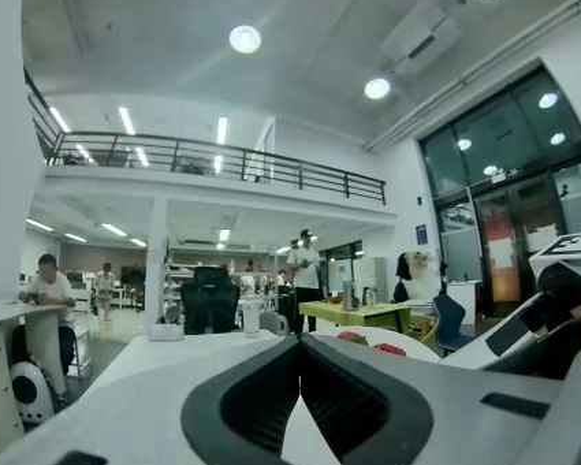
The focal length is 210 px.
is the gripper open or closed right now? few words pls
closed, fingertips together
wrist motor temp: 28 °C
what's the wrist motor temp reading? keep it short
28 °C
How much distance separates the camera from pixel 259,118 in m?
About 5.55m from the camera.
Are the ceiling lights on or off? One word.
On
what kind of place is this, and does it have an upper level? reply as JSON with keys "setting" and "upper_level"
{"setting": "indoor open-plan workspace", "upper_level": true}
